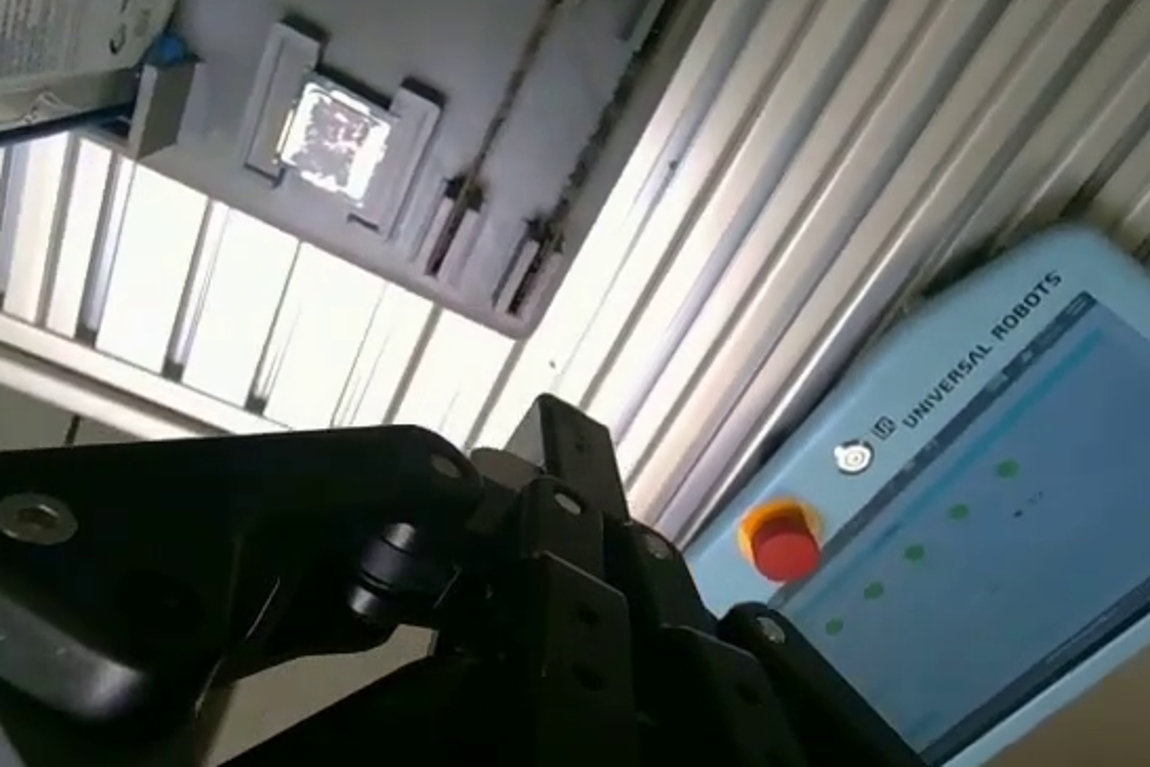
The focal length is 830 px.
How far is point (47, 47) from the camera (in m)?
0.228
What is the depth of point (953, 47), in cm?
30.9
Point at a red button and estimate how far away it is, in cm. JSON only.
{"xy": [787, 553], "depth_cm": 36.7}
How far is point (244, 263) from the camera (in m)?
0.354
